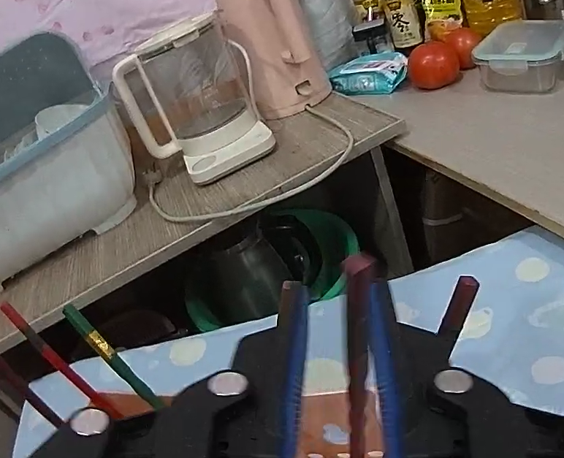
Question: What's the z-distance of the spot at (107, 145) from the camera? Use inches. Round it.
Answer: 24

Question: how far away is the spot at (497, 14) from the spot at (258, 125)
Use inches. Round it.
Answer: 19

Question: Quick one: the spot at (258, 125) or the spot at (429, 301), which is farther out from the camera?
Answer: spot at (258, 125)

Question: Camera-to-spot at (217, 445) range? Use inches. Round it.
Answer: 3

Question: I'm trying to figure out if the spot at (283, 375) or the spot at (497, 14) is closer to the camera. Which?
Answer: spot at (283, 375)

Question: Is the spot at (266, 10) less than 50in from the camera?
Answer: yes

